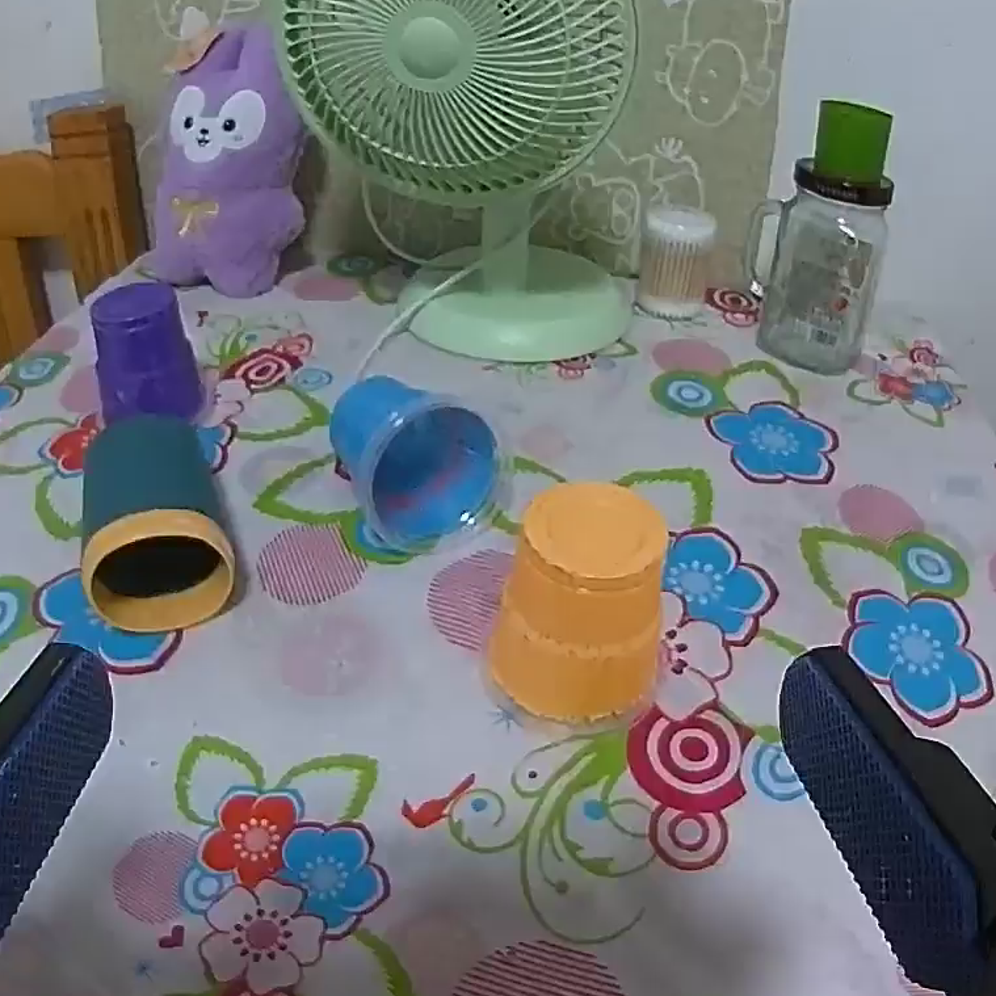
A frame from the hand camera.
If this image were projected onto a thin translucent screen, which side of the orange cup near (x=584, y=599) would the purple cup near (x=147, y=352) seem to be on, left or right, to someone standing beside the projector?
left
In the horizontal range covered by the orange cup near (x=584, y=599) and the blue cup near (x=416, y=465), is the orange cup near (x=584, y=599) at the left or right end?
right
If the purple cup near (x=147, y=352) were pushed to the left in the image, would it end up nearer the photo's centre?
no
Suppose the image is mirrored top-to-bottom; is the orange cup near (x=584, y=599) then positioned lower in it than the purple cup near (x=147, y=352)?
no
